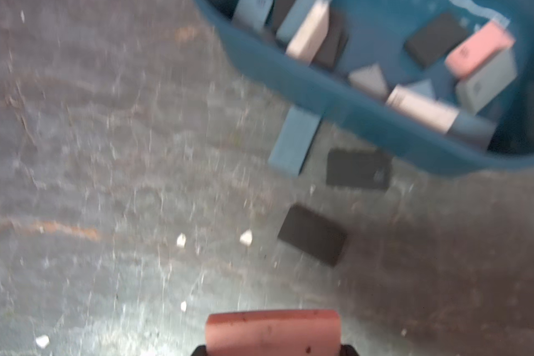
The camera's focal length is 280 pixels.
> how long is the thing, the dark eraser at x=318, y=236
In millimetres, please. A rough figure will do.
approximately 44 millimeters
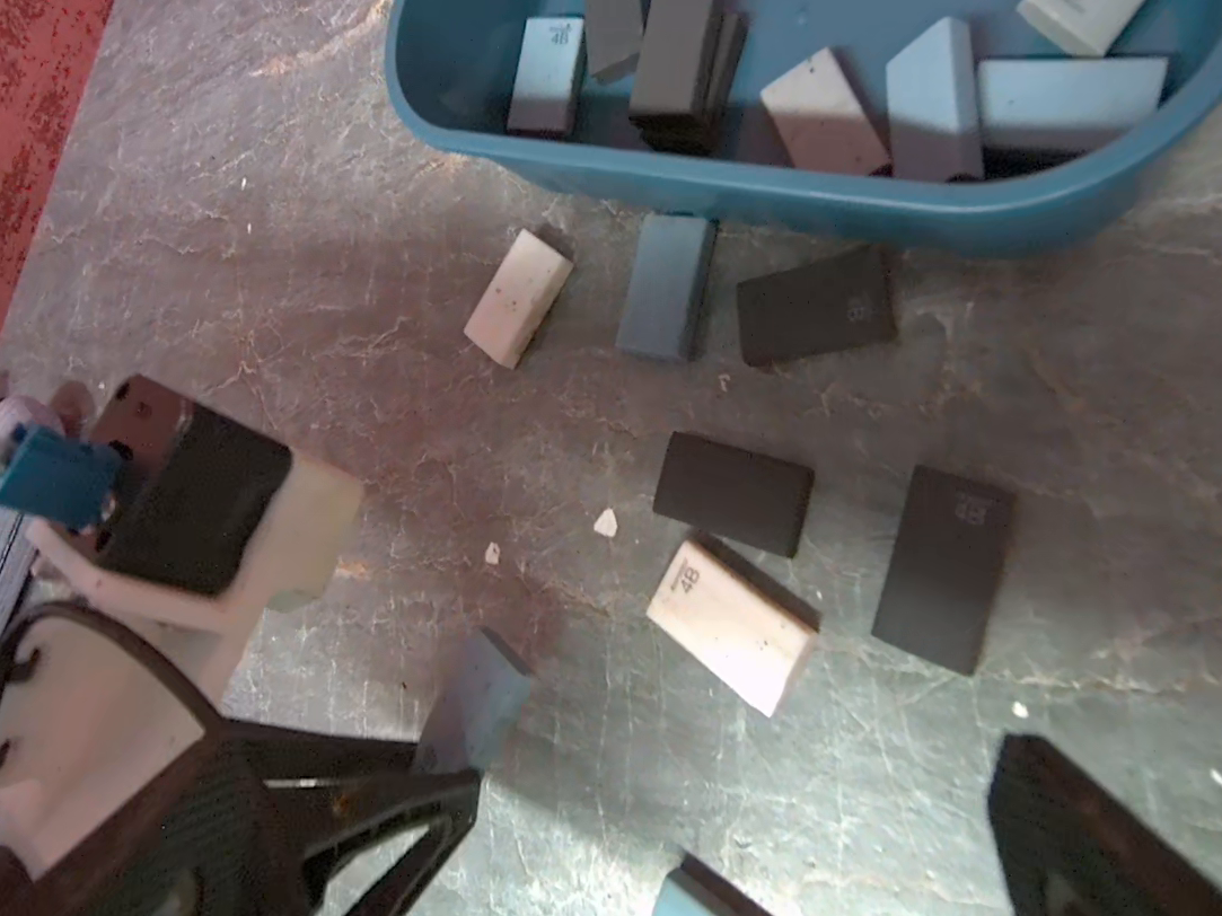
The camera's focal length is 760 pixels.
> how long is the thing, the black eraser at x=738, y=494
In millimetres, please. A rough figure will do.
approximately 45 millimeters
